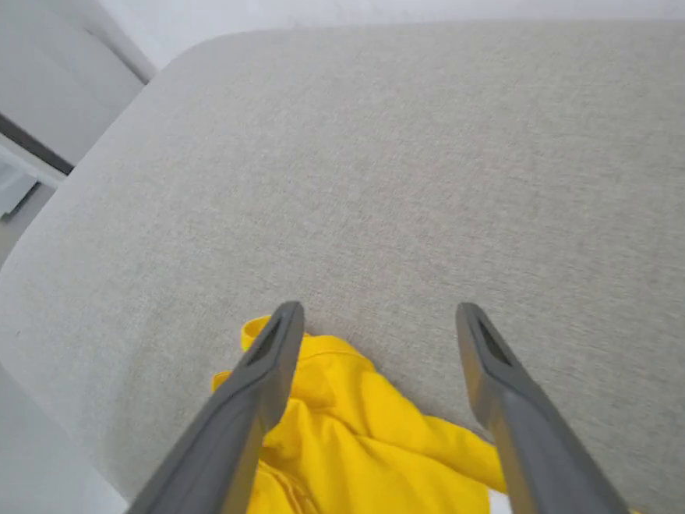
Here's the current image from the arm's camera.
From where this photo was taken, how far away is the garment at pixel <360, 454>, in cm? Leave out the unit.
17.2
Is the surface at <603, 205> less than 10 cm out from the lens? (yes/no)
No.
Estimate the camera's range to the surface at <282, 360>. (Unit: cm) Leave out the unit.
8.7
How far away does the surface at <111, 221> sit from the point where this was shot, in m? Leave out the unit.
0.397
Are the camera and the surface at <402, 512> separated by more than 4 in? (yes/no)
Yes.
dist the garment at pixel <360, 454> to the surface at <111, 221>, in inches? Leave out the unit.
13.7
